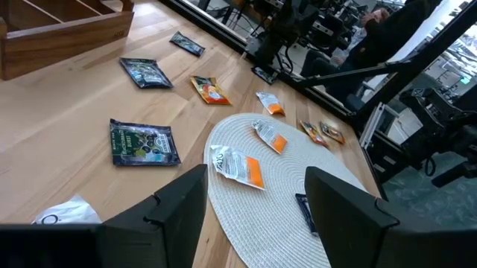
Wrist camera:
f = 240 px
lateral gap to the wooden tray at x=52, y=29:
Left by 22.6 centimeters
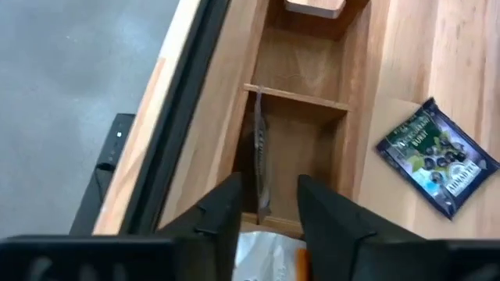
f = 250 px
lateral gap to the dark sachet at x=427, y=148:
Right by 12.7 centimeters
